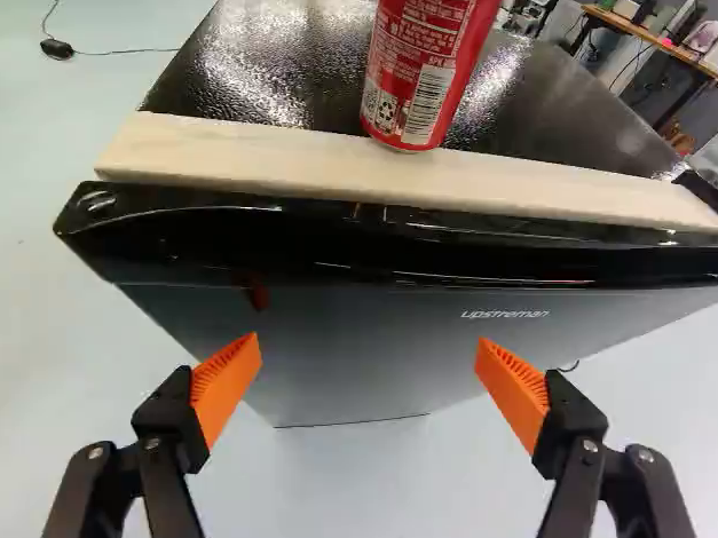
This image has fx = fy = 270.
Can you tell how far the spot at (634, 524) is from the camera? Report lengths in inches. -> 3.1
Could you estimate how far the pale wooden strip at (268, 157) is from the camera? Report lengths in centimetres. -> 15.1
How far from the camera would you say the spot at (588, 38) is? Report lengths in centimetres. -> 241.6
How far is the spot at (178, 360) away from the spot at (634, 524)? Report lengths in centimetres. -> 95.6
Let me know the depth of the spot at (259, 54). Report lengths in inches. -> 9.3
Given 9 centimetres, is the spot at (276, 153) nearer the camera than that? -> No
